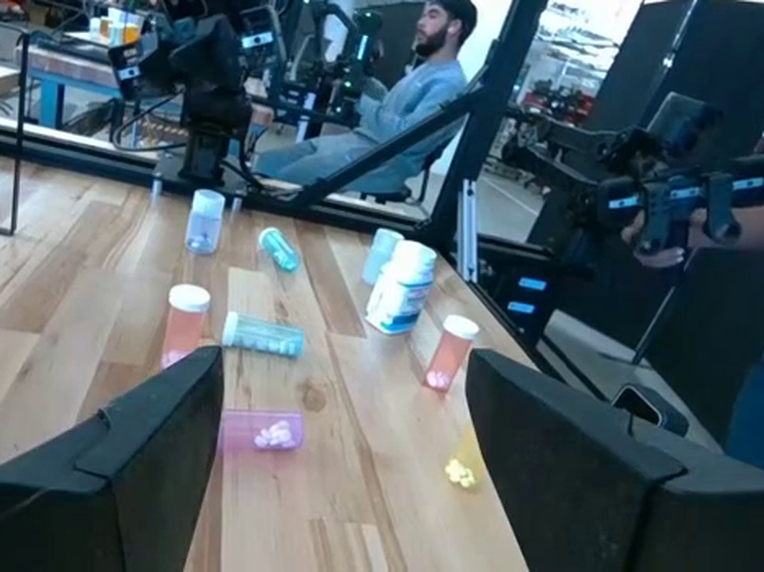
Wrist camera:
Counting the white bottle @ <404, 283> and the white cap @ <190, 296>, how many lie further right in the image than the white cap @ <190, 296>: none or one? One
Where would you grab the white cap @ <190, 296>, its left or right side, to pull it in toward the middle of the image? Right
